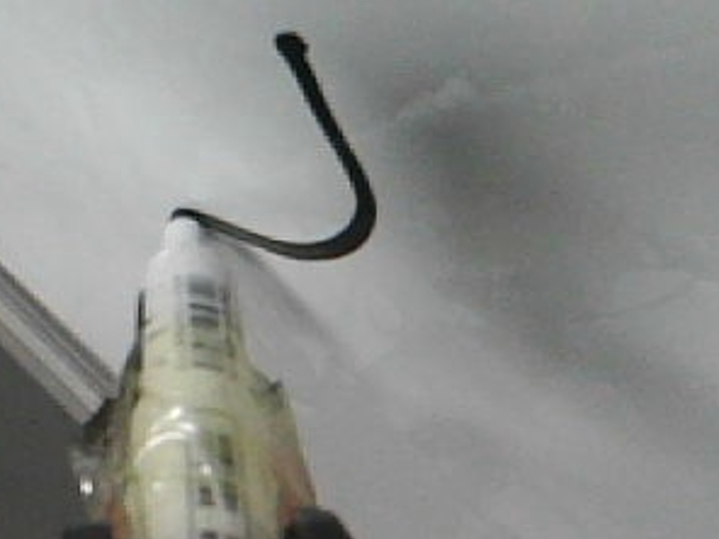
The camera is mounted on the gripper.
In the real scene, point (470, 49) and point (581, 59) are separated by 0.013 m, point to point.
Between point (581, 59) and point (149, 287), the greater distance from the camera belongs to point (149, 287).
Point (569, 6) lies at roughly 0.118 m from the camera.
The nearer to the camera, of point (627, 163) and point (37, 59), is point (627, 163).
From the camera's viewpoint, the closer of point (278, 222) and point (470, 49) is point (470, 49).
